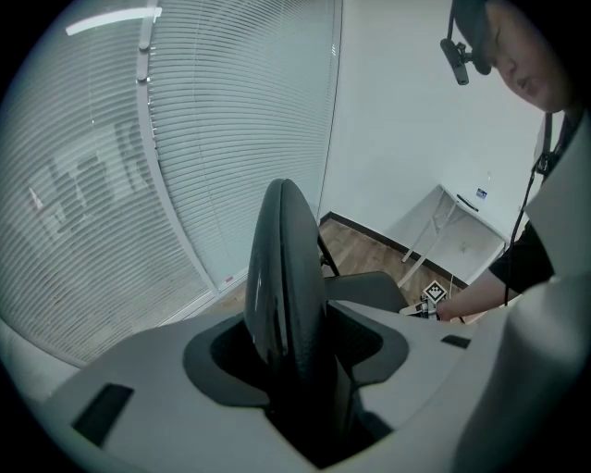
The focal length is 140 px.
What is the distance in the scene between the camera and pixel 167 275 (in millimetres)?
499

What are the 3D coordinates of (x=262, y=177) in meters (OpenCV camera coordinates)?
(-0.175, -0.311, 0.689)

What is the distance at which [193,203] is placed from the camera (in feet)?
1.60

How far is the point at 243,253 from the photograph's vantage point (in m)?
0.85

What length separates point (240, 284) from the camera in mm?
929

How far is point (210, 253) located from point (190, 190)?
1.095ft

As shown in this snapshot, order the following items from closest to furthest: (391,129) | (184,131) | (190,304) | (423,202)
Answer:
(184,131) < (190,304) < (391,129) < (423,202)

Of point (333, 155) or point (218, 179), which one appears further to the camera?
point (333, 155)

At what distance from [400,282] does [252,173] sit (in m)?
1.27

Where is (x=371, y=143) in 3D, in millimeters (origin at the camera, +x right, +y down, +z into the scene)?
(640, -784, 965)

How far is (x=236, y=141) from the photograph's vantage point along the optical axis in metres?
0.50

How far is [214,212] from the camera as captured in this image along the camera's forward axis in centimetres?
57.9

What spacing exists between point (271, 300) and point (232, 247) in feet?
2.50

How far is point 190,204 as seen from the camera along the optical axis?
0.48 m

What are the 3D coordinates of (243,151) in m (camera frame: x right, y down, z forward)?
(-0.231, -0.380, 0.544)

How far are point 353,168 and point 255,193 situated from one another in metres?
0.98

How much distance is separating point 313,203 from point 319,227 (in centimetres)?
36.3

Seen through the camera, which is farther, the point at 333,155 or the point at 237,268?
the point at 333,155

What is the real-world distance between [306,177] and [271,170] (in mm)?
338

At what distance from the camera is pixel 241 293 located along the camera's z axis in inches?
35.45

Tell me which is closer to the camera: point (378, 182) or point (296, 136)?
point (296, 136)

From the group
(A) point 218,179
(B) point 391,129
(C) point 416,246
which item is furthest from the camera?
(C) point 416,246

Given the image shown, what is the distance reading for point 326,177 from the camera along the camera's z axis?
3.822ft
